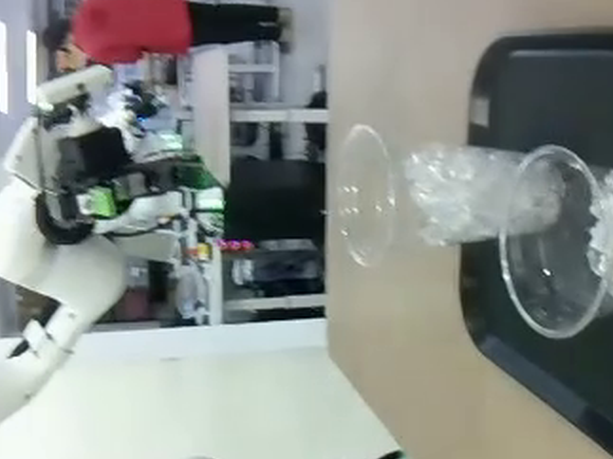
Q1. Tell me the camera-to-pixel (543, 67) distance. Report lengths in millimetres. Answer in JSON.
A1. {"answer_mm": 544}

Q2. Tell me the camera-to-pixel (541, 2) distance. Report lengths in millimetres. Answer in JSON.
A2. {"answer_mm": 541}

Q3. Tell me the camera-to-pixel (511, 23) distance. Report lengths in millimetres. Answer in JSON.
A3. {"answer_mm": 596}

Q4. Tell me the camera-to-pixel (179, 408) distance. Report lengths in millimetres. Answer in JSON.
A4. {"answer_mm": 1616}

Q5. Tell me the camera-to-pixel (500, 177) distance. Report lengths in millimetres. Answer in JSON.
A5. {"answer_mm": 432}

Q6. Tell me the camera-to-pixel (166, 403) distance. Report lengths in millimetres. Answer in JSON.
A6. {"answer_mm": 1612}

